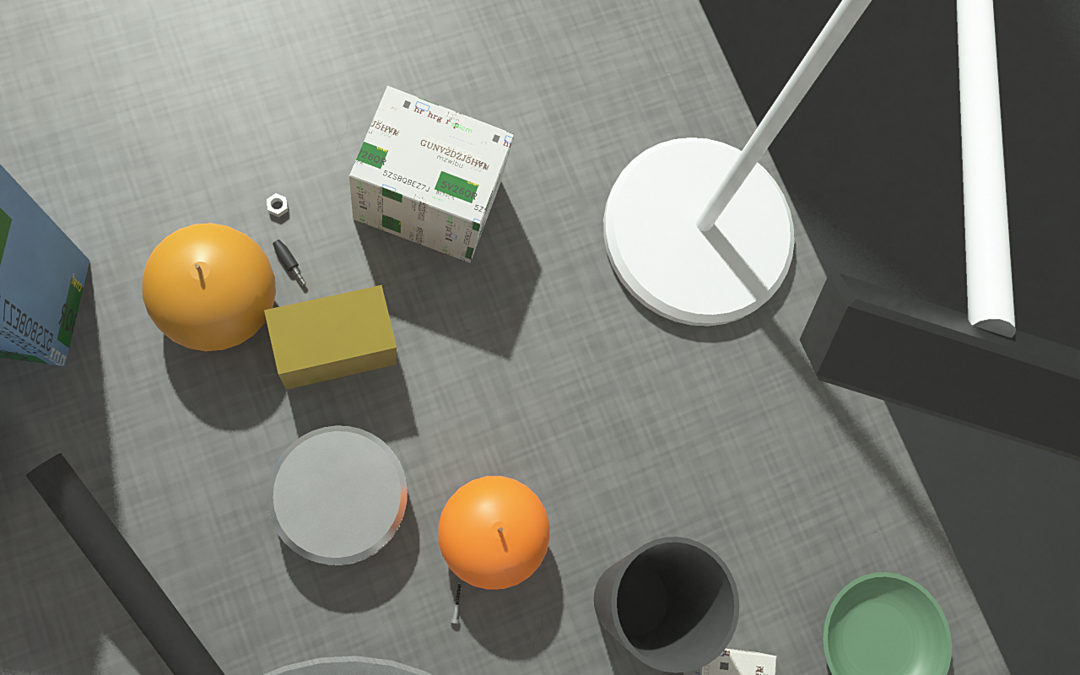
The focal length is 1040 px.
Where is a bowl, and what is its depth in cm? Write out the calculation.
Pixel: (886, 629)
Edge pixels: (825, 623), (947, 623)
Size in pixels = 947 − 825 = 122 px
Physical size ≈ 8.3 cm
Depth = focal length × physical size / size in pixels = 1040 × 8.3 / 122 = 70.8 cm
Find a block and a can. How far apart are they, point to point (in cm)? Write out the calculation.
Block: at (332, 337), depth ≈ 63.9 cm
Can: at (337, 495), depth ≈ 63.7 cm
Offset across the image ≈ 9.7 cm
Depth offset = 63.9 − 63.7 = 0.2 cm
Distance = √(offset across the image² + depth offset²) = √(9.7² + 0.2²) = 9.7 cm
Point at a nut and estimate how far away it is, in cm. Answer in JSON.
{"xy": [274, 199], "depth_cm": 70.4}
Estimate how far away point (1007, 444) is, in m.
1.621
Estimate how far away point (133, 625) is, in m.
0.636
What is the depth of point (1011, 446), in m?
1.621
